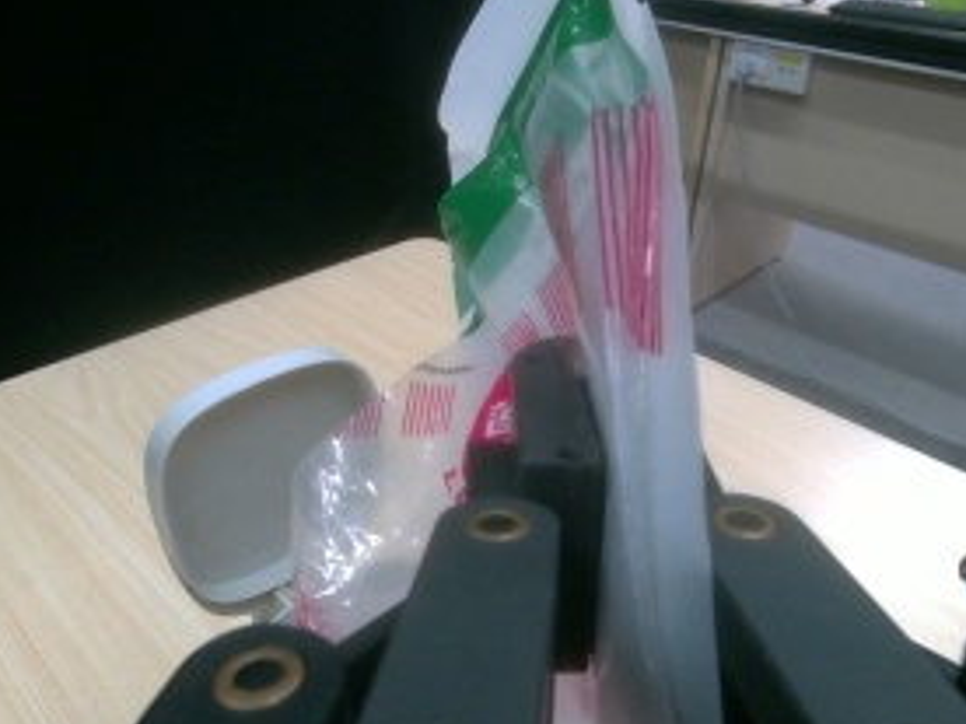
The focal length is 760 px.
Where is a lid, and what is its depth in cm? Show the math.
Pixel: (232, 438)
Endpoints: (186, 577), (293, 349)
Apparent span = sqrt((293 - 186)**2 + (577 - 349)**2) = 252 px
Real span ~ 7.4 cm
Distance = focal length * real span / apparent span = 760 * 7.4 / 252 = 22.3 cm
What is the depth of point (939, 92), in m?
1.415
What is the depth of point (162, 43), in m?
0.815
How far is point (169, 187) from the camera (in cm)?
87.2
